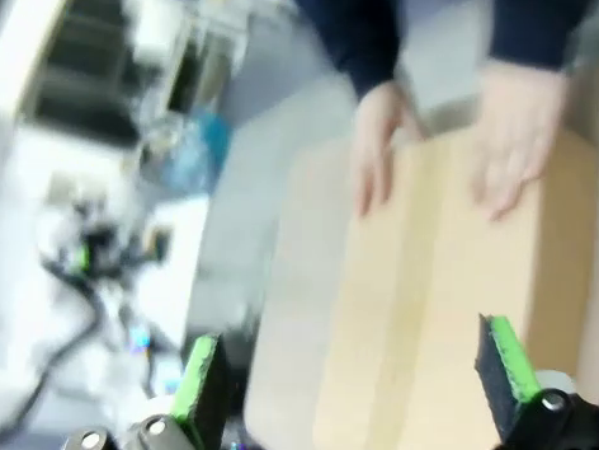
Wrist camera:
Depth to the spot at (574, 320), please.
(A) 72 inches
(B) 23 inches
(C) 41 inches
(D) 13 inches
(D)
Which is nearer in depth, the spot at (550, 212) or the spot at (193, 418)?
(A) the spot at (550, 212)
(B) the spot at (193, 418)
(B)
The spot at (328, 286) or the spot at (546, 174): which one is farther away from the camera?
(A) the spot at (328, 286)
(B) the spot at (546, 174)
(A)
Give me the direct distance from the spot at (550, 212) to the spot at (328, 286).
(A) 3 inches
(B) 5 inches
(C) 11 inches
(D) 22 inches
(D)
